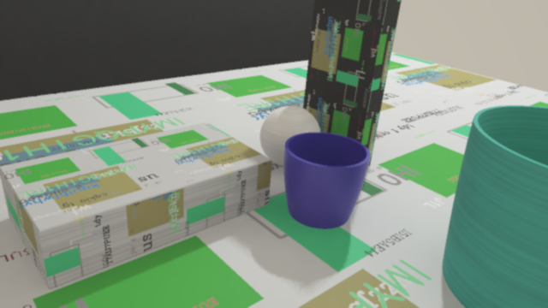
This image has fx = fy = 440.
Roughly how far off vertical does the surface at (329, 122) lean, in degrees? 0 degrees
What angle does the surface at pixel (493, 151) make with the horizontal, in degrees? 89 degrees
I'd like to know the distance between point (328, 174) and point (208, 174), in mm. 82mm
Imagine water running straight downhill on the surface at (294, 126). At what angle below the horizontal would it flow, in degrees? 48 degrees
